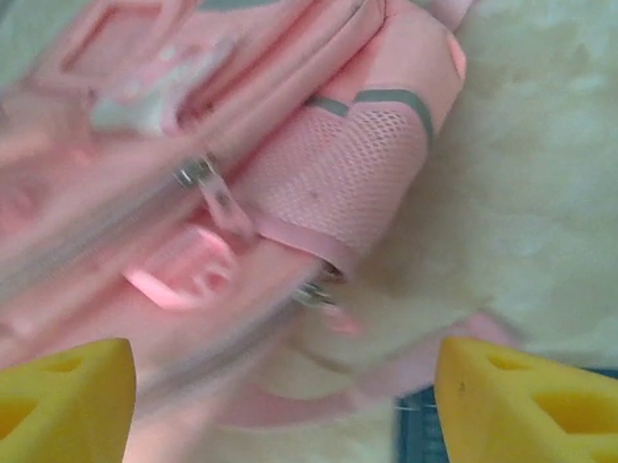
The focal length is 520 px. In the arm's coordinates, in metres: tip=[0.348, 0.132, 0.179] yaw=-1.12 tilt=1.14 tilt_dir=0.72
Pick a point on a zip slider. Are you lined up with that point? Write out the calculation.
Zip slider: at (225, 209)
Going straight down, the gripper lands at: (486, 447)
Gap right in the picture ≈ -0.066 m
Gap up in the picture ≈ 0.083 m
Picture right, in the arm's axes = (cos(yaw), sin(yaw)) = (cos(-1.12), sin(-1.12)) = (0.436, -0.900)
Picture up, in the arm's axes = (-sin(yaw), cos(yaw)) = (0.900, 0.436)
Move = gap right · picture right + gap up · picture up = -0.066 · (0.436, -0.900) + 0.083 · (0.900, 0.436) = (0.046, 0.096) m
Target = tip + move = (0.348, 0.132) + (0.046, 0.096) = (0.394, 0.228) m
Length of the move = √(0.046² + 0.096²) = 0.106 m
Lined up (within 0.02 m)? 0.106 ≥ 0.02, so no
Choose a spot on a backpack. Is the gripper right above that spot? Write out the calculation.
Backpack: at (153, 222)
Going straight down, the gripper lands at: (486, 447)
Gap right in the picture ≈ -0.093 m
Gap up in the picture ≈ 0.077 m
Picture right, in the arm's axes = (cos(yaw), sin(yaw)) = (cos(-1.12), sin(-1.12)) = (0.436, -0.900)
Picture up, in the arm's axes = (-sin(yaw), cos(yaw)) = (0.900, 0.436)
Move = gap right · picture right + gap up · picture up = -0.093 · (0.436, -0.900) + 0.077 · (0.900, 0.436) = (0.029, 0.117) m
Target = tip + move = (0.348, 0.132) + (0.029, 0.117) = (0.377, 0.249) m
Length of the move = √(0.029² + 0.117²) = 0.121 m
Lined up (within 0.02 m)? 0.121 ≥ 0.02, so no
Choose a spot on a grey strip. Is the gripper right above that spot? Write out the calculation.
Grey strip: at (398, 96)
Going straight down, the gripper lands at: (486, 447)
Gap right in the picture ≈ 0.003 m
Gap up in the picture ≈ 0.144 m
Picture right, in the arm's axes = (cos(yaw), sin(yaw)) = (cos(-1.12), sin(-1.12)) = (0.436, -0.900)
Picture up, in the arm's axes = (-sin(yaw), cos(yaw)) = (0.900, 0.436)
Move = gap right · picture right + gap up · picture up = 0.003 · (0.436, -0.900) + 0.144 · (0.900, 0.436) = (0.131, 0.060) m
Target = tip + move = (0.348, 0.132) + (0.131, 0.060) = (0.479, 0.192) m
Length of the move = √(0.131² + 0.060²) = 0.144 m
Lined up (within 0.02 m)? 0.144 ≥ 0.02, so no
